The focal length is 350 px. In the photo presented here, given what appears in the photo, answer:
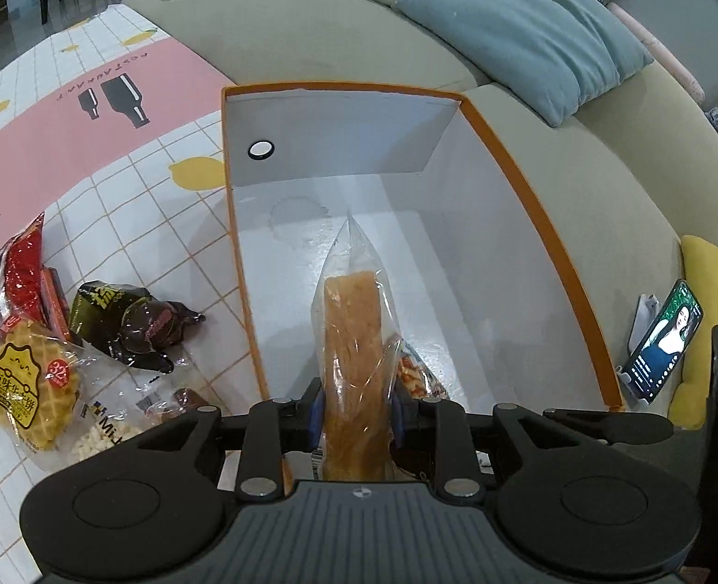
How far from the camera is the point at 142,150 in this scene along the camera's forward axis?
0.292 metres

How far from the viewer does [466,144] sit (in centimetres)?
27.7

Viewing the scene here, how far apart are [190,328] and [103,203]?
0.165 metres

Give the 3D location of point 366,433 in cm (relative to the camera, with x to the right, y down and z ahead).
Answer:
(0.3, 5.5, 12.7)

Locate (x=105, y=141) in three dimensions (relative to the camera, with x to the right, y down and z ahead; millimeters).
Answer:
(-287, -173, 287)

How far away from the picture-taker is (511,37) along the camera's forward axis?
0.446m

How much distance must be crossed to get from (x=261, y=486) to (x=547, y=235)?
0.772ft

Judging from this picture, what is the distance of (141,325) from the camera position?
0.657 feet

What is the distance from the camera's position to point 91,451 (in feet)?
0.524

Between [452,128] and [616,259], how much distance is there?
299mm

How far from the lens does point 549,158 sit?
0.429m

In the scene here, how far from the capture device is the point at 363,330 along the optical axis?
14.3cm

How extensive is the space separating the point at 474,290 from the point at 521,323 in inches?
2.29

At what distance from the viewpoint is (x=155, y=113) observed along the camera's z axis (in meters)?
0.318

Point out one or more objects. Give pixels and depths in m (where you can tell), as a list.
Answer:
- dark brown wrapped snack (132, 324): 0.200 m
- yellow label (30, 388)
- big grey-green fabric sofa (568, 147): 0.463 m
- red packet (26, 272)
- yellow pillow (702, 291)
- blue-grey cushion (536, 45): 0.432 m

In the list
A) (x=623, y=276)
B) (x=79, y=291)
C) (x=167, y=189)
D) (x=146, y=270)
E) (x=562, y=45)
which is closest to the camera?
(x=79, y=291)

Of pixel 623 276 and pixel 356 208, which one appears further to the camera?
pixel 623 276

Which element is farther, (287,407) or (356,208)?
(356,208)
